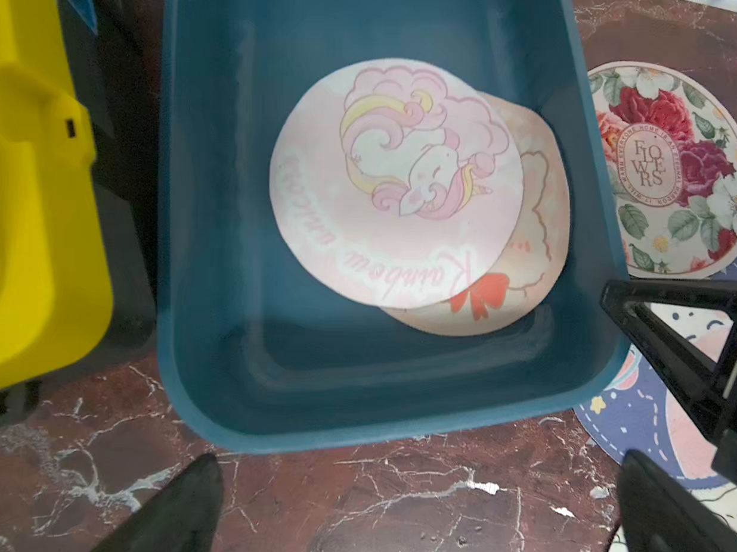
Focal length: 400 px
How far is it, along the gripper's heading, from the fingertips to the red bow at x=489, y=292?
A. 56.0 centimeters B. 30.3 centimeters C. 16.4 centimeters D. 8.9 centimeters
C
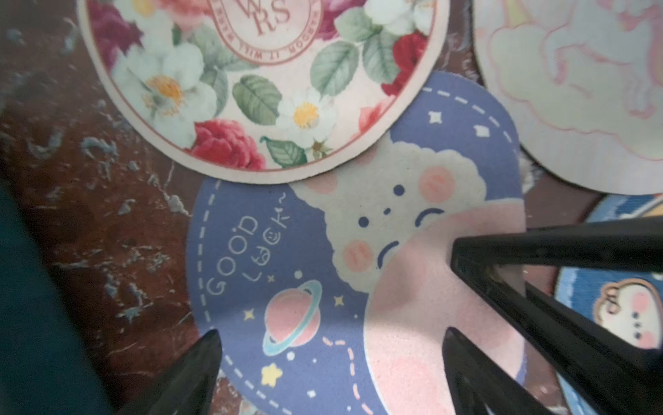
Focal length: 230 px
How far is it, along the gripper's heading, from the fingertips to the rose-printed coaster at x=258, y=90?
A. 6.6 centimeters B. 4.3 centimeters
A
